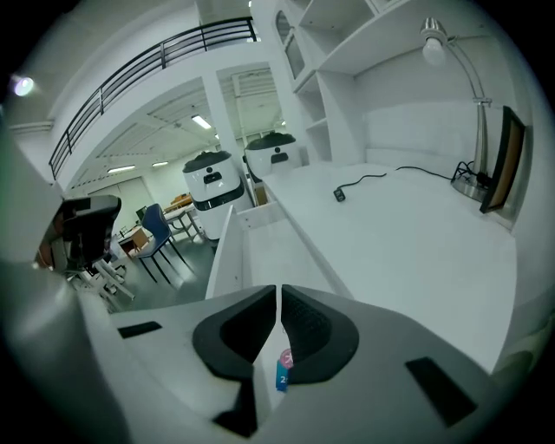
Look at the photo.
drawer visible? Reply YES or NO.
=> YES
